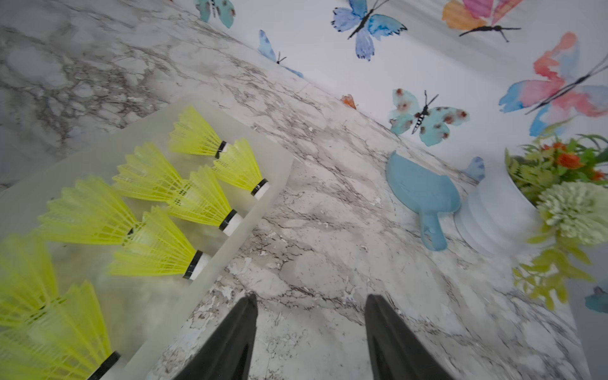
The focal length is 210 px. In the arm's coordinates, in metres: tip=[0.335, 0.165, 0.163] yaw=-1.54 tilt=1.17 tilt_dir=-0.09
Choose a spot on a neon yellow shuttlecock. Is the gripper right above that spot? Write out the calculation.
Neon yellow shuttlecock: at (89, 217)
Spot straight below the gripper: (264, 345)
Offset right in the image ≈ -0.165 m
Offset up in the image ≈ 0.075 m
Image right, in the arm's axes = (cos(yaw), sin(yaw)) = (cos(-1.54), sin(-1.54)) = (0.031, -1.000)
Image up, in the arm's axes = (-sin(yaw), cos(yaw)) = (1.000, 0.031)
Move = offset right × image right + offset up × image up = -0.165 × (0.031, -1.000) + 0.075 × (1.000, 0.031) = (0.070, 0.167) m
Target = tip + move = (0.335, 0.165) + (0.070, 0.167) = (0.405, 0.332) m
Length of the move = √(0.070² + 0.167²) = 0.181 m
Lined up (within 0.02 m)? 0.181 ≥ 0.02, so no
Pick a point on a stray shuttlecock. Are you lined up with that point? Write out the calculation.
Stray shuttlecock: at (157, 252)
Spot straight below the gripper: (264, 345)
Offset right in the image ≈ -0.106 m
Offset up in the image ≈ 0.055 m
Image right, in the arm's axes = (cos(yaw), sin(yaw)) = (cos(-1.54), sin(-1.54)) = (0.031, -1.000)
Image up, in the arm's axes = (-sin(yaw), cos(yaw)) = (1.000, 0.031)
Move = offset right × image right + offset up × image up = -0.106 × (0.031, -1.000) + 0.055 × (1.000, 0.031) = (0.052, 0.108) m
Target = tip + move = (0.335, 0.165) + (0.052, 0.108) = (0.387, 0.273) m
Length of the move = √(0.052² + 0.108²) = 0.120 m
Lined up (within 0.02 m)? 0.120 ≥ 0.02, so no
